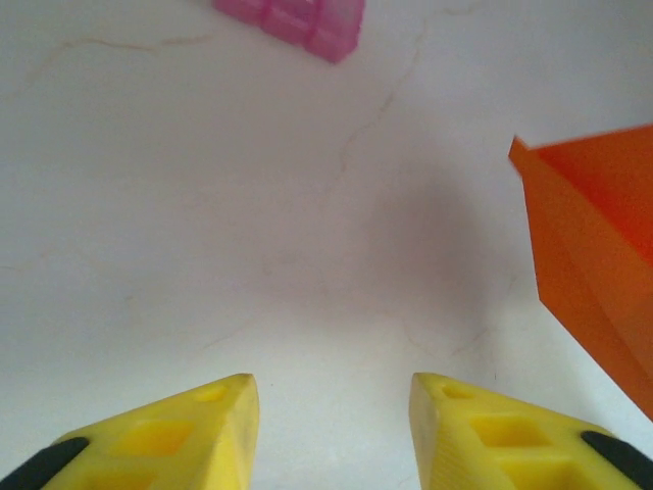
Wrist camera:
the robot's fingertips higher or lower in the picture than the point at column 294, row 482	Higher
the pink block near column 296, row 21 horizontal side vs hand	Left
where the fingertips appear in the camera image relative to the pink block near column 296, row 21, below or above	Below
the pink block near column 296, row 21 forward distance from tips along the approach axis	20 cm
